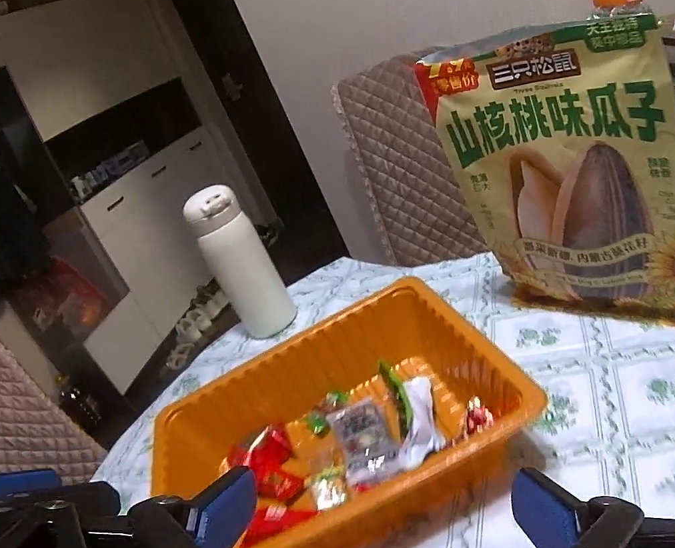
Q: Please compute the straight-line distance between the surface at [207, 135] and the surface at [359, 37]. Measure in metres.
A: About 2.060 m.
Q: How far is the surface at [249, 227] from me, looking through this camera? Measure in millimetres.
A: 570 mm from the camera.
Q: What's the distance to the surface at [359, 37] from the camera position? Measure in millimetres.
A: Roughly 1206 mm.
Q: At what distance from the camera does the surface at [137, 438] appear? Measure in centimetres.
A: That's 53.8 cm.
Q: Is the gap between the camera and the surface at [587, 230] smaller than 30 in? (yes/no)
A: Yes
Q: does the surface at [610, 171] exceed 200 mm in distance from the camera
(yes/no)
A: Yes
